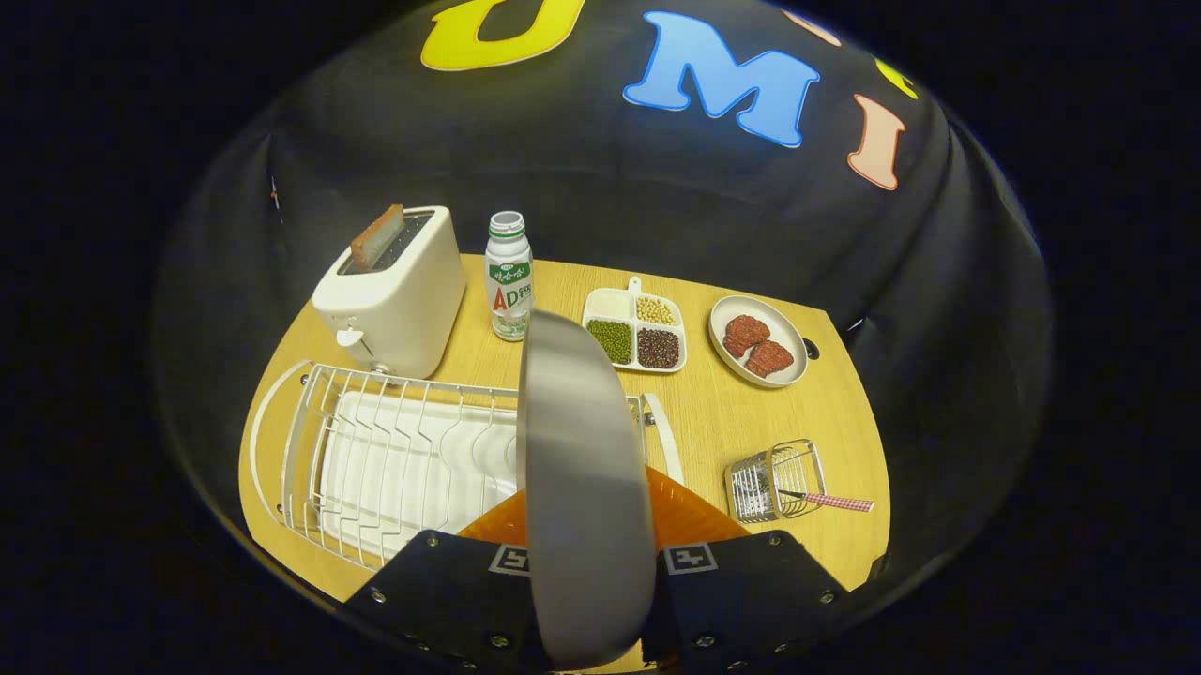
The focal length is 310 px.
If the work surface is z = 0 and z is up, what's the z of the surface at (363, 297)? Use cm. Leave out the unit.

16.4

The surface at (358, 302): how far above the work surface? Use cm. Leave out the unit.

16.3

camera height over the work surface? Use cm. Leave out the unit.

34.2

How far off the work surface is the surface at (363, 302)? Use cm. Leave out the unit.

16.3

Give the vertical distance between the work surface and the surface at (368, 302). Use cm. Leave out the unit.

16.2

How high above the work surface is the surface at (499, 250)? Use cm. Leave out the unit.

16.1

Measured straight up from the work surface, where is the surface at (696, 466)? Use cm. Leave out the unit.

0.0

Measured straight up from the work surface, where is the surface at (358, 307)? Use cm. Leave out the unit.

16.0

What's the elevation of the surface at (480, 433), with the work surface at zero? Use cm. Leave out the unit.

1.5

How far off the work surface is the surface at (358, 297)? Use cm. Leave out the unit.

16.5

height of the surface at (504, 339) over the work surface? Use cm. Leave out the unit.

0.0

